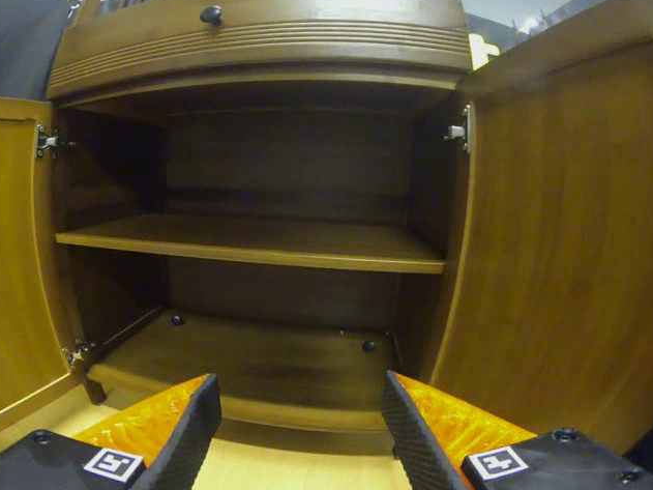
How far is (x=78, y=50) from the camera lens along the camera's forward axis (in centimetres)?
27.9

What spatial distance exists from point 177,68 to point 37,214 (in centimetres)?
28.5

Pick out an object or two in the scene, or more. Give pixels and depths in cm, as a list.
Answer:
- drawer knob [211, 13]: 26.0 cm
- shelf [257, 242]: 38.8 cm

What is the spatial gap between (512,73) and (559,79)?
56 millimetres

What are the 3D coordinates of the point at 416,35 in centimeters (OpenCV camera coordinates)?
(9.9, -24.4, 27.1)

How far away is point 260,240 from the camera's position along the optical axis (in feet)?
1.322

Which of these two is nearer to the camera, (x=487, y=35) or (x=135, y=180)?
(x=135, y=180)

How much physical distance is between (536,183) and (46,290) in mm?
568

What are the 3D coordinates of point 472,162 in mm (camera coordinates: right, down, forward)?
(135, -85, 276)

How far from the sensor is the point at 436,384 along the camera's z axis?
1.070 feet

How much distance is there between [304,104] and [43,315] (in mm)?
550

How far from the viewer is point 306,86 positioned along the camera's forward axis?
0.340m

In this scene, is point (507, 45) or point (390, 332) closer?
point (390, 332)

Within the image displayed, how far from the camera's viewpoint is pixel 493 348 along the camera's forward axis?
227 mm

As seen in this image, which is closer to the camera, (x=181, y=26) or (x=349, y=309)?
(x=181, y=26)

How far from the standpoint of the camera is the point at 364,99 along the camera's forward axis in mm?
425

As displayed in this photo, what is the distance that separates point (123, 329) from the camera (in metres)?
0.541

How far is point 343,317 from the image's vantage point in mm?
715
